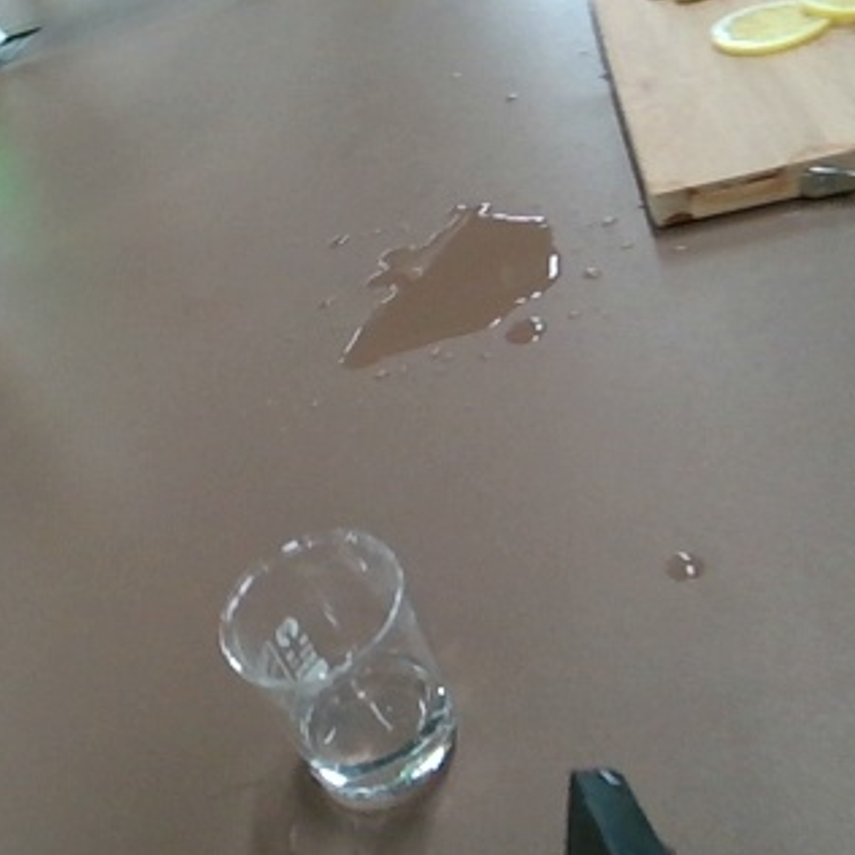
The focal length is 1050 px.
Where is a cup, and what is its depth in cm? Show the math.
Pixel: (347, 669)
Edge pixels: (285, 715), (415, 618)
Apparent size = √((415 − 285)² + (715 − 618)²) = 162 px
True size ≈ 4.1 cm
Depth = focal length × true size / apparent size = 1050 × 4.1 / 162 = 26.6 cm
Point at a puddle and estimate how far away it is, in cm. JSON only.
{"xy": [485, 263], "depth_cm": 48.0}
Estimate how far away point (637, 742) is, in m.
0.266
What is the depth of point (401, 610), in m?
0.262
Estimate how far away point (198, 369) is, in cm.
48.9
